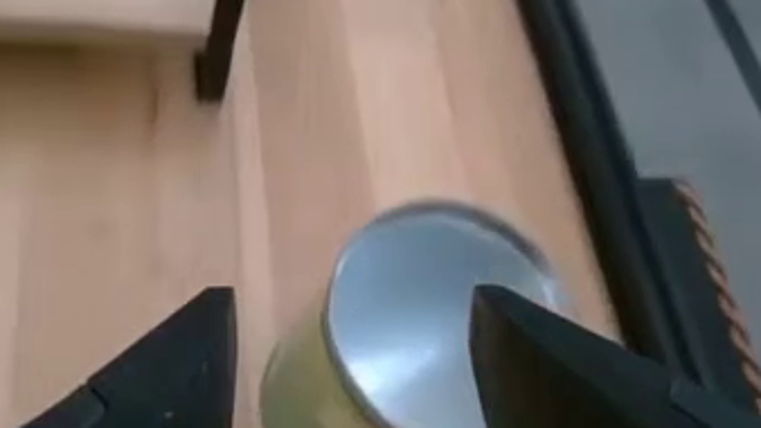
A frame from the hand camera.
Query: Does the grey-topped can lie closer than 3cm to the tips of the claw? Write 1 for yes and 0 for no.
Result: 0
